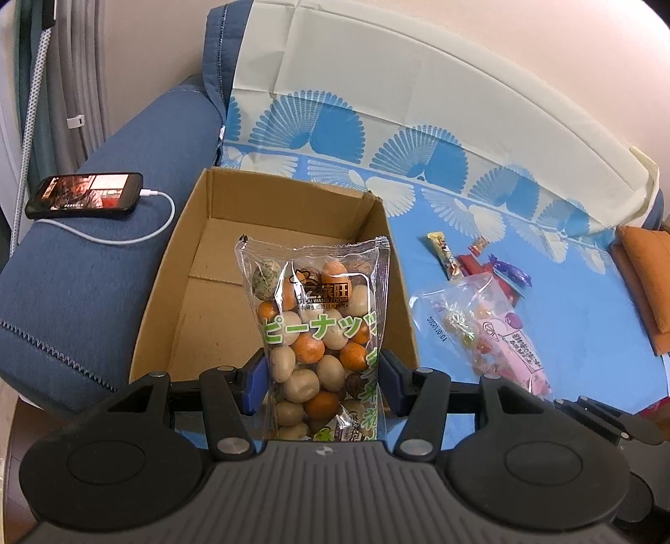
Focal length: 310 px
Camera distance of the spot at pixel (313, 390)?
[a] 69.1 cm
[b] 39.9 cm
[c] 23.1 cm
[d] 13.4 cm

d

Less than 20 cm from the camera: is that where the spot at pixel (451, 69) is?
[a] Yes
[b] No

b

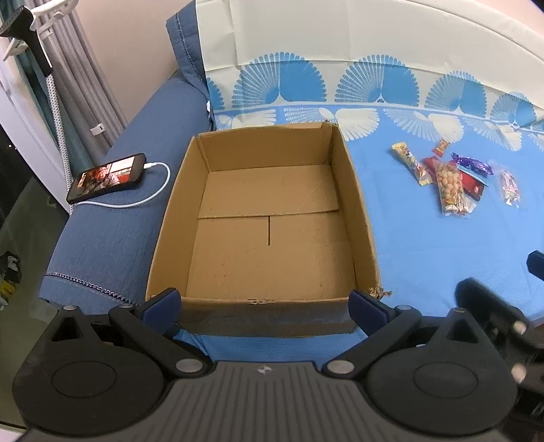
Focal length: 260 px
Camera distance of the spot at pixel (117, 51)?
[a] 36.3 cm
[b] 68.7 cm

b

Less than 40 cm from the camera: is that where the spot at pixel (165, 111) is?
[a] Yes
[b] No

b

